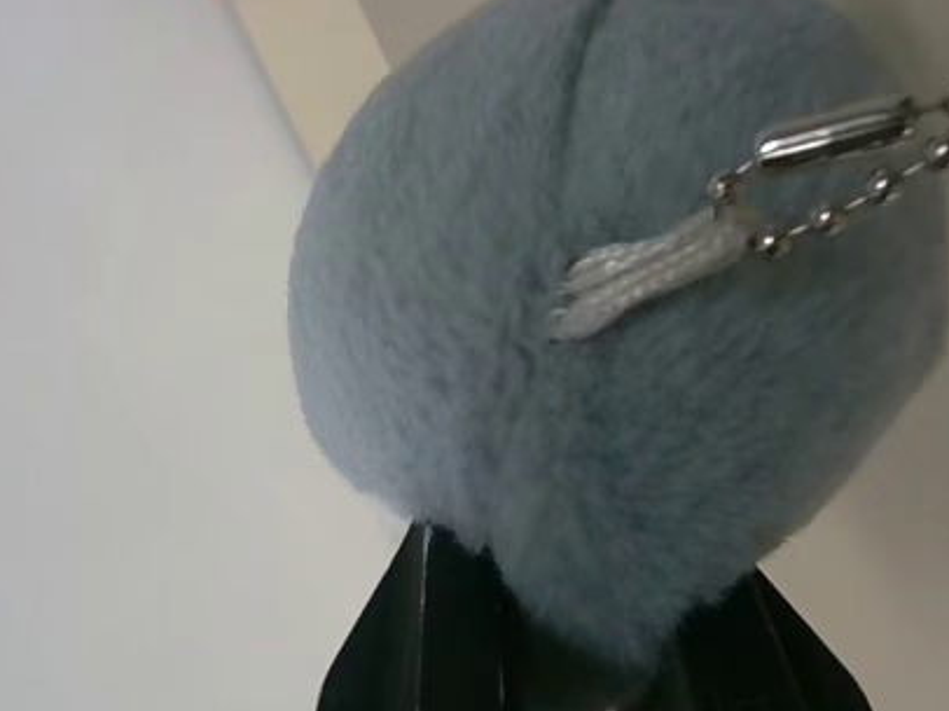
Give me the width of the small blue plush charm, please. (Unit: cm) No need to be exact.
I'd put it at 4 cm.
